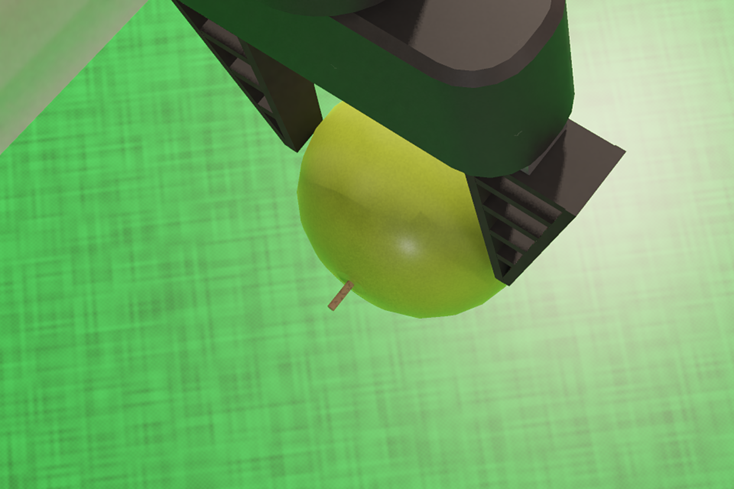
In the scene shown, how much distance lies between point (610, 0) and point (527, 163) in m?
0.383

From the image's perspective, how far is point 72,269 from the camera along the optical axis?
2.668 ft

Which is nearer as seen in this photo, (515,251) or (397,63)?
(397,63)

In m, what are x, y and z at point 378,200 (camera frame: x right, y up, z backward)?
(0.003, 0.013, -0.590)

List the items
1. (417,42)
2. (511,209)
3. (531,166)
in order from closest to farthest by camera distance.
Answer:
(417,42)
(531,166)
(511,209)

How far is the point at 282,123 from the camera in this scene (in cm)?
61.0

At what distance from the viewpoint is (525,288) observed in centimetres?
80.5

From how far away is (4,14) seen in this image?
10.63 inches

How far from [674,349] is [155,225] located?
213mm

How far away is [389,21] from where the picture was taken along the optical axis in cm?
46.9

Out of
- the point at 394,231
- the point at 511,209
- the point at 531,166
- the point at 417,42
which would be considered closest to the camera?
the point at 417,42

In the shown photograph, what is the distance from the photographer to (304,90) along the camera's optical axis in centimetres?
60.9

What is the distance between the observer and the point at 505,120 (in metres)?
0.478

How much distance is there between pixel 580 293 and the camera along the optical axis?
0.803 meters

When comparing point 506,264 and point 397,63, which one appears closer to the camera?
point 397,63

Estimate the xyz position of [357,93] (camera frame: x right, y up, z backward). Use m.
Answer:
(-0.002, 0.038, -0.506)

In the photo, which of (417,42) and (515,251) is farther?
(515,251)

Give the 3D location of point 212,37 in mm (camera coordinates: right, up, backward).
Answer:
(-44, 59, -583)

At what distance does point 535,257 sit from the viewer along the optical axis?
1.825 ft

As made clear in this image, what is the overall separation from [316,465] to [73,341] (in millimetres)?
110

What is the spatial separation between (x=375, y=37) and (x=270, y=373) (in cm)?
33.7

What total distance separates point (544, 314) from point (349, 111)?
0.217m

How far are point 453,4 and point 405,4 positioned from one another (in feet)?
0.036
